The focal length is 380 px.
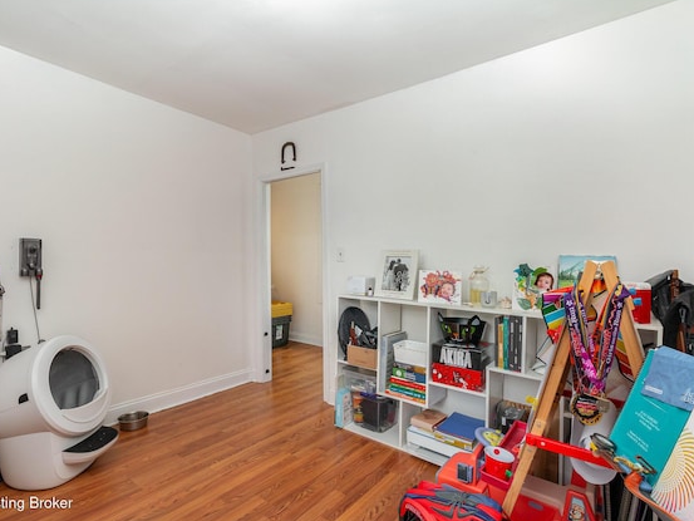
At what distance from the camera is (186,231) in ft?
10.9

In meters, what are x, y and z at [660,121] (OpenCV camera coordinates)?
(1.59, -0.71, 2.01)

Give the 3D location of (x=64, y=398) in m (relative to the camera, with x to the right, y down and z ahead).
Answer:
(-1.67, 0.81, 2.20)

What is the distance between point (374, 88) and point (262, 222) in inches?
65.3

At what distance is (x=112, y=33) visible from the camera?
7.05 feet

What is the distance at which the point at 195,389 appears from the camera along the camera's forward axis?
3.37m

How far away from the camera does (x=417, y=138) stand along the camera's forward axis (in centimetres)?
281

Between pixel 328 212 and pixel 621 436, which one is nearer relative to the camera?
pixel 621 436

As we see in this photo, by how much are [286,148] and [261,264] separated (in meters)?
1.14

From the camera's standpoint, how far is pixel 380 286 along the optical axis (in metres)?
2.86

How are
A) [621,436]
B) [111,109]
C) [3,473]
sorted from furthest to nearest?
[111,109] > [3,473] > [621,436]

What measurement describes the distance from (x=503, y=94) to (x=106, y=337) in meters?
3.25

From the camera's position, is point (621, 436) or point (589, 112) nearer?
point (621, 436)

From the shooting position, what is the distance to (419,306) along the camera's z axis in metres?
2.78

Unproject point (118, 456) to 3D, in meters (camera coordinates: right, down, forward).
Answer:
(-1.45, 1.24, 2.38)

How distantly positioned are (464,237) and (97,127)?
108 inches

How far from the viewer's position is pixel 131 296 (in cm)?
295

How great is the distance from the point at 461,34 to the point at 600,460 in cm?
217

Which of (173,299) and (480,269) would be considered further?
(173,299)

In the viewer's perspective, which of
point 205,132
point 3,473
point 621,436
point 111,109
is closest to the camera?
point 621,436

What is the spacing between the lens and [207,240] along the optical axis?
3.48 metres

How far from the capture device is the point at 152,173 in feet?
10.1

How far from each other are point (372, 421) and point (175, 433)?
1.41 m
